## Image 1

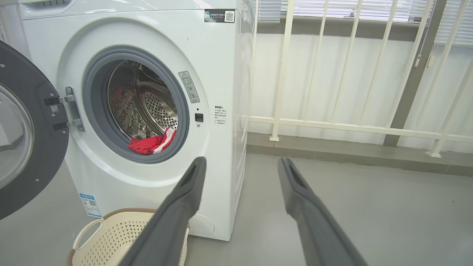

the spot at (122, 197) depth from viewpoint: 24.9 in
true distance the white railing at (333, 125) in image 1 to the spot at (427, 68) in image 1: 27.9 in
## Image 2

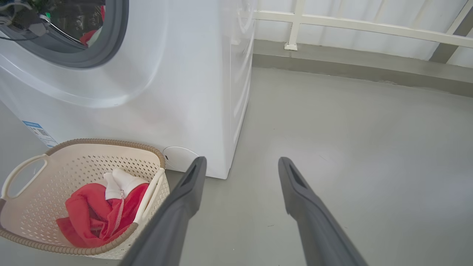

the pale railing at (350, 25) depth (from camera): 36.3 in
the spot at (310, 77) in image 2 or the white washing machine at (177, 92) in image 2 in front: the white washing machine at (177, 92) in image 2
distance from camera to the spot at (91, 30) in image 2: 13.7 in
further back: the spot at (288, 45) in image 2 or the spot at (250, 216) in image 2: the spot at (288, 45) in image 2
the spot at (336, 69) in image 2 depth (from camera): 37.9 in
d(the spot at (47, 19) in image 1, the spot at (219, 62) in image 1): 18.4 in
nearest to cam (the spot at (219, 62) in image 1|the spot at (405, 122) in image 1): the spot at (219, 62) in image 1
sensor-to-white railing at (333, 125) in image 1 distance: 51.5 in
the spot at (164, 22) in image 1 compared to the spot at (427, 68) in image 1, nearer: the spot at (164, 22) in image 1
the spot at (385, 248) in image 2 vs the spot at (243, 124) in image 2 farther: the spot at (243, 124) in image 2
